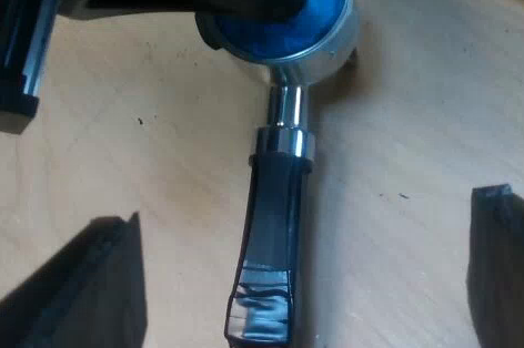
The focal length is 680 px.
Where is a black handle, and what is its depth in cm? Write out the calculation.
Pixel: (261, 305)
Opposite edges: (242, 248), (297, 254)
Size in pixels = √((297 - 242)² + (254 - 248)²) = 55 px
True size ≈ 2.1 cm
Distance from the camera = focal length × true size / size in pixels = 680 × 2.1 / 55 = 26.0 cm
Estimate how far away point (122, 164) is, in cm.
31.4
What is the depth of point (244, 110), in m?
0.32
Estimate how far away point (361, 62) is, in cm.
31.5
